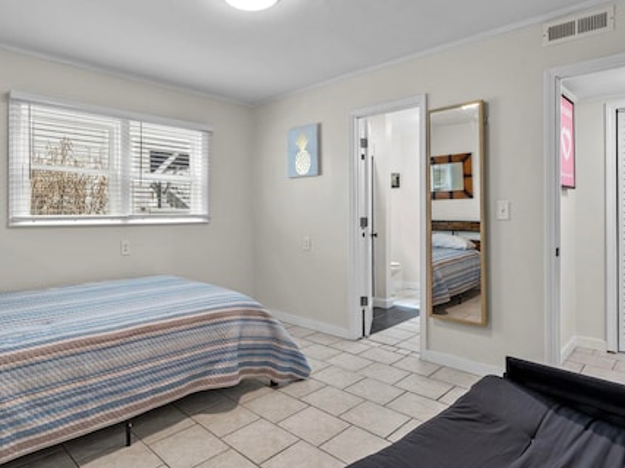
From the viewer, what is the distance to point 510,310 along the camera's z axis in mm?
3142

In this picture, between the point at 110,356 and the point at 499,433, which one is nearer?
the point at 499,433

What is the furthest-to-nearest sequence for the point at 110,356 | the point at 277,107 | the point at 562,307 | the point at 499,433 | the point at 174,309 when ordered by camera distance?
the point at 277,107 > the point at 562,307 > the point at 174,309 > the point at 110,356 > the point at 499,433

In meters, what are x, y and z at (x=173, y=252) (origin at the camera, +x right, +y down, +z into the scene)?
(-1.42, 0.18, 4.08)

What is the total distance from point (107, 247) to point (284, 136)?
7.04ft

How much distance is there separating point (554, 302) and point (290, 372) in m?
1.83

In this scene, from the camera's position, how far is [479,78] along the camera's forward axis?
3159 mm

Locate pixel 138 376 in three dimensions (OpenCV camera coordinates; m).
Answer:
(-0.96, 0.77, 2.23)

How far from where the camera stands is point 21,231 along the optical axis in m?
3.03

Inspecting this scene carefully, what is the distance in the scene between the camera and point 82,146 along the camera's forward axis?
132 inches

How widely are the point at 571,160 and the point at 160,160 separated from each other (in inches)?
147

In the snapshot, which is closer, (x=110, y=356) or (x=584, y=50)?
(x=110, y=356)

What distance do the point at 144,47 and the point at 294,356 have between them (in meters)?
2.60

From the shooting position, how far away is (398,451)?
4.48 ft

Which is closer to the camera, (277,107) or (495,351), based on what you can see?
(495,351)

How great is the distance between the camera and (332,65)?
3.63 meters

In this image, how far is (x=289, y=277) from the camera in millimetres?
4568

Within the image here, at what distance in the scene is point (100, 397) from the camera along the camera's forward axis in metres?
2.08

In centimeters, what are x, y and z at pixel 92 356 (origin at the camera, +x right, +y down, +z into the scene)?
(-113, 62, 207)

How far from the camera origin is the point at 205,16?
2590mm

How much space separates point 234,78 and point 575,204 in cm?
333

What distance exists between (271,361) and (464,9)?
265 centimetres

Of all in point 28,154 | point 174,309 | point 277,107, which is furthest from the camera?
point 277,107
